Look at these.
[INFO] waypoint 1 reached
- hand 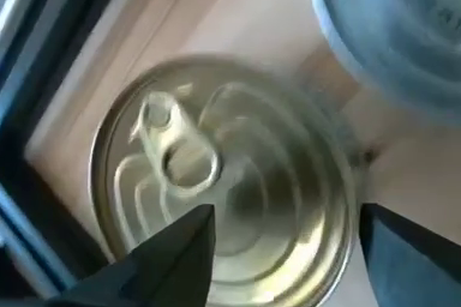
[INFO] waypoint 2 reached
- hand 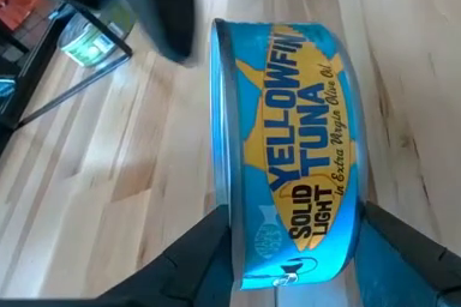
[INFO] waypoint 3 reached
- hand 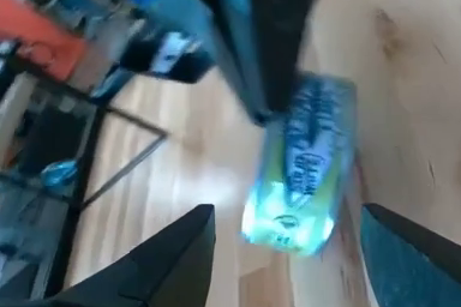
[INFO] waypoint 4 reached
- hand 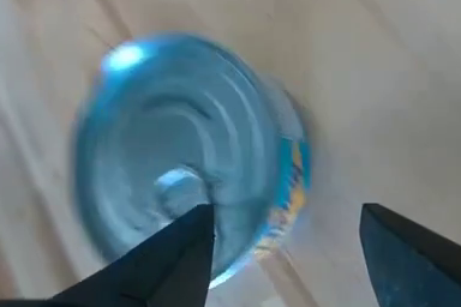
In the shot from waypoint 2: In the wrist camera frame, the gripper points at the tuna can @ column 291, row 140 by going up.
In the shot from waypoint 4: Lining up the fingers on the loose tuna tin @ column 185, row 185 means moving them 34 mm to the left and 1 mm up.
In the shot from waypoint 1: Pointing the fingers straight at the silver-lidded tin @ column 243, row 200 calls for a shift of 14 mm to the left and 5 mm up.
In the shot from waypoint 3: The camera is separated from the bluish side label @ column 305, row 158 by 138 mm.
